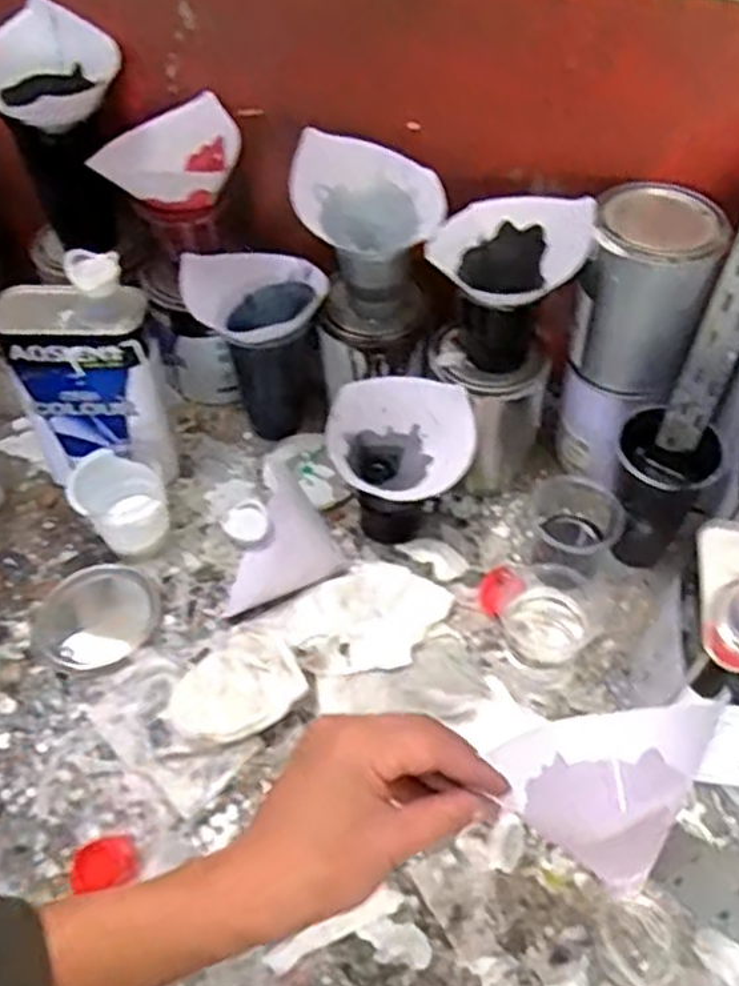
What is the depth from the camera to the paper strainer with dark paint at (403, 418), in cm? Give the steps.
Opposite edges: (324, 439), (477, 439)
Physical size parallel to the image plane ≈ 12.7 cm
Apparent size = 477 - 324 = 153 px
Focal length ≈ 850 px
Distance from the camera = focal length · physical size / apparent size = 850 · 12.7 / 153 = 70.6 cm
